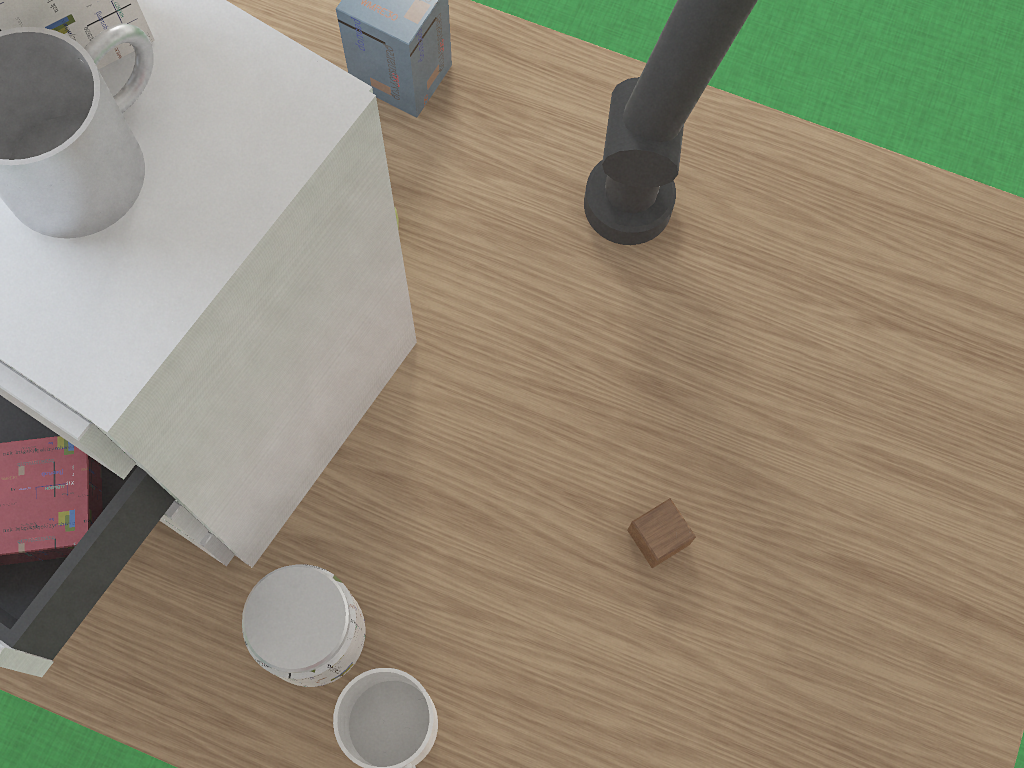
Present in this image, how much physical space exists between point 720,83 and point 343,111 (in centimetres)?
166.2

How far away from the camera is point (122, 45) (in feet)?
2.336

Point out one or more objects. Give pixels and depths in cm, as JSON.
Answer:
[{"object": "jar", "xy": [303, 625], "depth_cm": 92.6}, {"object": "cube", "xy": [661, 533], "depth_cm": 101.8}]

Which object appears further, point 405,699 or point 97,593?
point 405,699

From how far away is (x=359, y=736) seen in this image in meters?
0.997

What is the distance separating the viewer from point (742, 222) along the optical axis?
45.38 inches

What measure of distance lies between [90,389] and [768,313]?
660 millimetres

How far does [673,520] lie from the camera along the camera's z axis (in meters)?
1.022

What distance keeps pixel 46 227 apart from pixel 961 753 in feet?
2.647

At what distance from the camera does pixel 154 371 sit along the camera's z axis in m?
0.660

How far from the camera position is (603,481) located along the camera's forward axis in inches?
42.18

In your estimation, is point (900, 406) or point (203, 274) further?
point (900, 406)

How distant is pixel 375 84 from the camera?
1.164 meters

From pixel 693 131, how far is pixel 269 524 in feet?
1.796

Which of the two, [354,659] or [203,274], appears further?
[354,659]

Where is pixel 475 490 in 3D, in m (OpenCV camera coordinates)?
(-0.032, 0.093, 1.067)

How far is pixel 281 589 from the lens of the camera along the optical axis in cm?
93.5

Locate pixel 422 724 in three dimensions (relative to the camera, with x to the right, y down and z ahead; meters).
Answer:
(-0.073, 0.278, 1.000)
